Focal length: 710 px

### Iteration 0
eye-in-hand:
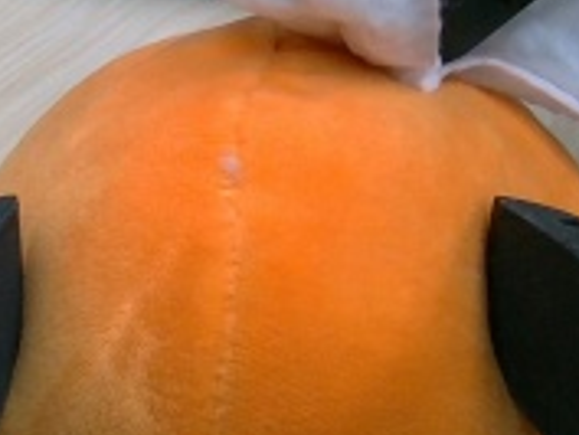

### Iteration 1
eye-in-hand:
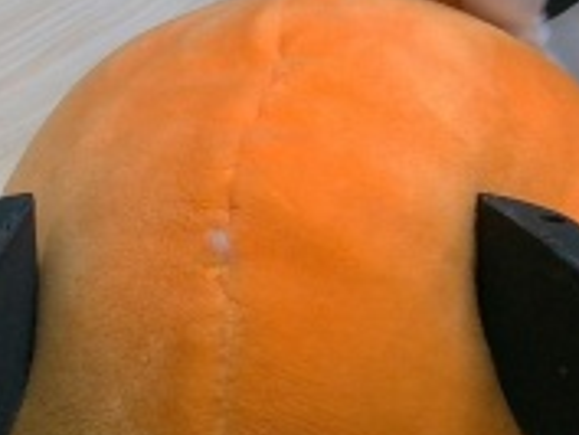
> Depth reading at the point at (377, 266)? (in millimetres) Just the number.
87
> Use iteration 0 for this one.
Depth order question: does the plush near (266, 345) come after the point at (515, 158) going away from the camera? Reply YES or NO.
NO
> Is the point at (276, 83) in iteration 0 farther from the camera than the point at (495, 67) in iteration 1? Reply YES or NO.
NO
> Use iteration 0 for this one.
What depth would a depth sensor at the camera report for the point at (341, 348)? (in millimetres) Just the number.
78
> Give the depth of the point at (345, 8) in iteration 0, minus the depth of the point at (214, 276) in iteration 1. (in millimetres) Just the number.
20
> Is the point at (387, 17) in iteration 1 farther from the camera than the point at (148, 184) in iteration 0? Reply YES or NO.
YES
